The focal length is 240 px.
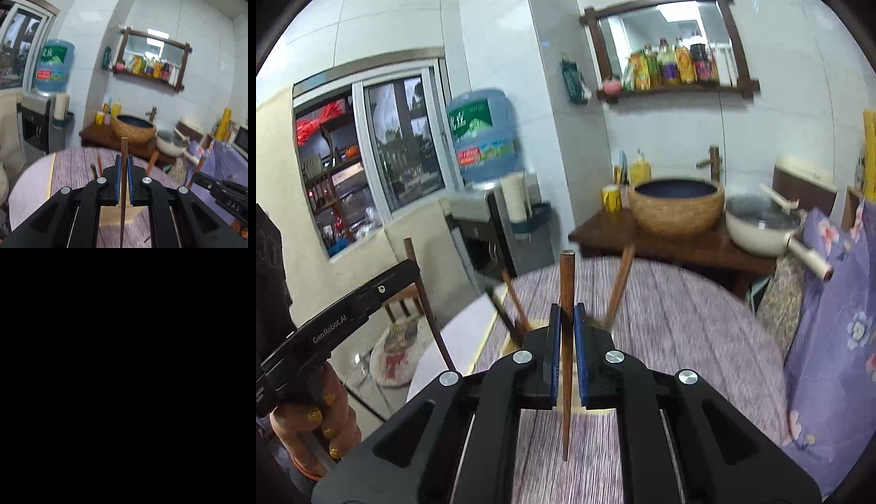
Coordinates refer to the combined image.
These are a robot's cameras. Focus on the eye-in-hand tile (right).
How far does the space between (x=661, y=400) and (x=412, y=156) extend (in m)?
1.187

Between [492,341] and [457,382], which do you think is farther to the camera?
[492,341]

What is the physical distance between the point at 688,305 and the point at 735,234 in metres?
0.313

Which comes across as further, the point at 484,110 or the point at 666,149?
the point at 666,149

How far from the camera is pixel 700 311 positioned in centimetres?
45.4

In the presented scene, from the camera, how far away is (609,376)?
0.232 ft

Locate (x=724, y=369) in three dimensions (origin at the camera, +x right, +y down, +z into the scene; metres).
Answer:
(0.278, 0.211, 0.313)

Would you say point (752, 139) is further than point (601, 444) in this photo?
Yes

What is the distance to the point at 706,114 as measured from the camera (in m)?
0.767

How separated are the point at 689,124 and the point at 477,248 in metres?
1.116

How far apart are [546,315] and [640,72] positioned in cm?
99.7

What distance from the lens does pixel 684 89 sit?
28.08 inches

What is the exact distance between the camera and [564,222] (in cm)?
102.1

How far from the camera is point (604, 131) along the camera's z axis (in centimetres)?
106.9

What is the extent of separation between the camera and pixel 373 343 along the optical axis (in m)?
0.723

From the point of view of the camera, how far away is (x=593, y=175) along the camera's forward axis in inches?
41.17

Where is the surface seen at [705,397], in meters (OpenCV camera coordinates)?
(0.042, 0.044, 0.052)
